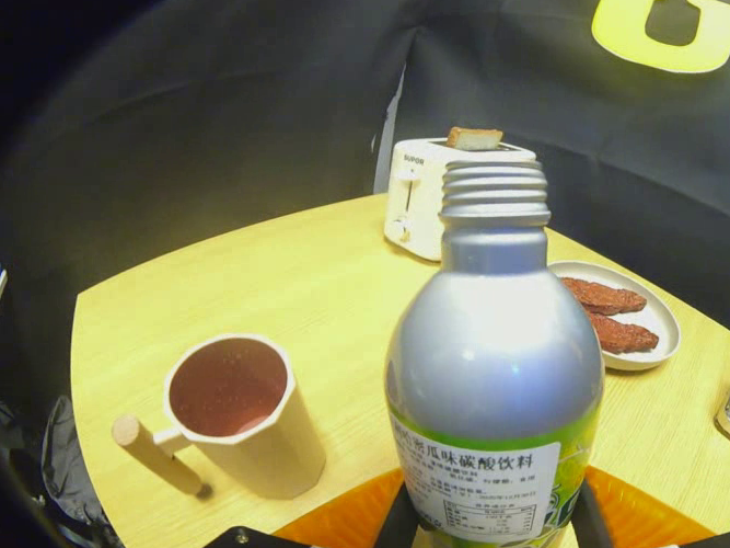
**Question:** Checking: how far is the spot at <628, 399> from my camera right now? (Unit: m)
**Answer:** Looks like 0.243 m.

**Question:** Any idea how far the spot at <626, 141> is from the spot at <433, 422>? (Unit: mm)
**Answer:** Around 675 mm.

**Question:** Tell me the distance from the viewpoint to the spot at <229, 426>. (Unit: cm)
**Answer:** Its depth is about 23.5 cm.

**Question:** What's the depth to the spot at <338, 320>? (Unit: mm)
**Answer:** 397 mm.

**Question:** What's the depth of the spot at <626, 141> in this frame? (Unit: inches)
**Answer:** Estimated at 19.0 in.

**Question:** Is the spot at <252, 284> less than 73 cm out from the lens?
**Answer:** Yep.

